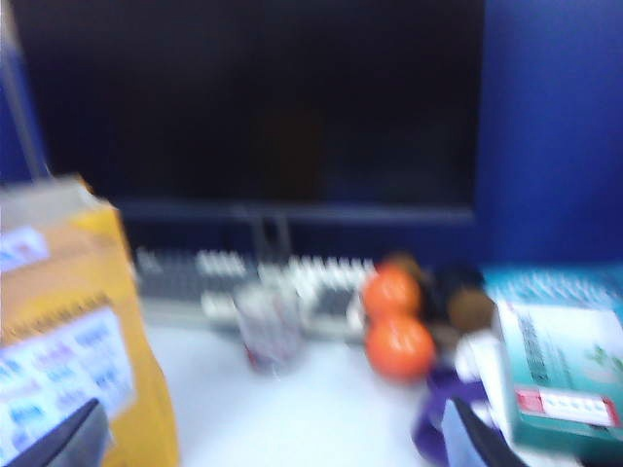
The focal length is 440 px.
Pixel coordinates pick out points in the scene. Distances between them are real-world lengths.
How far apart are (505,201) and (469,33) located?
0.259 meters

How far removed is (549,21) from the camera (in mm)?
528

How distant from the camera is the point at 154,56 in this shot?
56.1 cm

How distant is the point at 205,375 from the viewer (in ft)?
1.808

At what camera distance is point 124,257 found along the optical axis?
31.4 cm

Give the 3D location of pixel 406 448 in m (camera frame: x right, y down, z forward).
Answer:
(0.086, 0.208, 0.429)

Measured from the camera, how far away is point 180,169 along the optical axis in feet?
2.023

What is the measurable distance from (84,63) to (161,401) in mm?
465

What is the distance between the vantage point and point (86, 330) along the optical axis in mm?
310

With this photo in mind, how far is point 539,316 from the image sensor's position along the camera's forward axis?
42.9 cm

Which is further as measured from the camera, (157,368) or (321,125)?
(321,125)

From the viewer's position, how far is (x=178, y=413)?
49.4 cm

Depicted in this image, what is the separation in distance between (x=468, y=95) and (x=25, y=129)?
0.814m

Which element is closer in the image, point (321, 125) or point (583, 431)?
point (583, 431)

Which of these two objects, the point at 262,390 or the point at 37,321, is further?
the point at 262,390

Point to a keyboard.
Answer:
(293, 277)

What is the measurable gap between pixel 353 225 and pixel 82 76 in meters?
0.439

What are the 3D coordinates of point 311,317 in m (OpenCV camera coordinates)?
(-0.008, 0.115, 0.593)
